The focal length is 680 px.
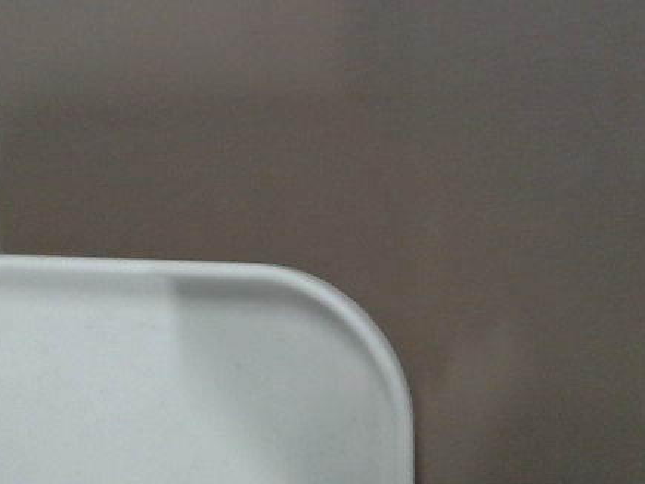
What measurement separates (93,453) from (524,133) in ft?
0.499

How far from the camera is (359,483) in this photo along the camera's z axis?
16.6cm

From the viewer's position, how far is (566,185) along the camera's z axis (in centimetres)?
20.1

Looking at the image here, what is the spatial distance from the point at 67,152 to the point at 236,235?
0.082 meters

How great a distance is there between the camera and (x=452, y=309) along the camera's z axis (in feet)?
0.723

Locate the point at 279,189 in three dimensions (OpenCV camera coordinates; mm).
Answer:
(-15, -18, 239)

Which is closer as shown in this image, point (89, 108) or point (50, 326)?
point (50, 326)

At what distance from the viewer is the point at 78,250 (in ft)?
0.916

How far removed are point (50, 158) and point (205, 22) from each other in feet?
0.291

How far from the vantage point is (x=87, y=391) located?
18.4 centimetres

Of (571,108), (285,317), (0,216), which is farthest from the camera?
(0,216)

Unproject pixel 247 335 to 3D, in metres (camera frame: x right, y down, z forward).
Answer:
(-0.019, 0.024, 0.176)

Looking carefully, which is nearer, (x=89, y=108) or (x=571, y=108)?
(x=571, y=108)

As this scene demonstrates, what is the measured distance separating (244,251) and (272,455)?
0.093m

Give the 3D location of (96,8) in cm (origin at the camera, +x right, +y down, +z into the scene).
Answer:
(-8.4, -8.7, 25.9)

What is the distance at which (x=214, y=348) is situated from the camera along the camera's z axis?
17.8 centimetres

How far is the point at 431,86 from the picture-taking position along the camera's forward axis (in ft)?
0.698

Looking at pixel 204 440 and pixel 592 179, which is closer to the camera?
pixel 204 440

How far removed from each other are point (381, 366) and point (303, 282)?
0.038 metres

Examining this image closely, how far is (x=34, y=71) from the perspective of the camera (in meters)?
0.275

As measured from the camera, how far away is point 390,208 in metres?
0.224

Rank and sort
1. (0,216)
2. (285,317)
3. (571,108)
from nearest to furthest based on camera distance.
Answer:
1. (285,317)
2. (571,108)
3. (0,216)

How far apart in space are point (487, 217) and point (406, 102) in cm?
4.5
